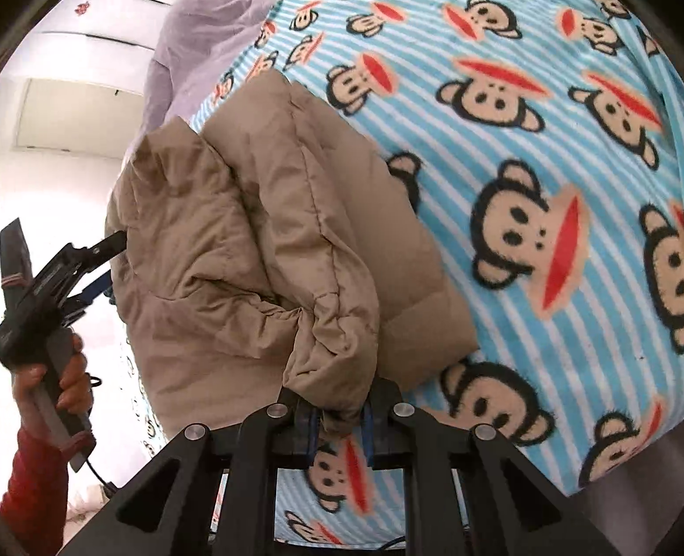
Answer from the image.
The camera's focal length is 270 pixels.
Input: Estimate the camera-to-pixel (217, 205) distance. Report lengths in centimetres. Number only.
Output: 14.5
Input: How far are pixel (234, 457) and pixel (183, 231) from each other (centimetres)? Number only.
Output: 13.9
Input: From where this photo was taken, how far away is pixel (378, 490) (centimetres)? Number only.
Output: 14.9
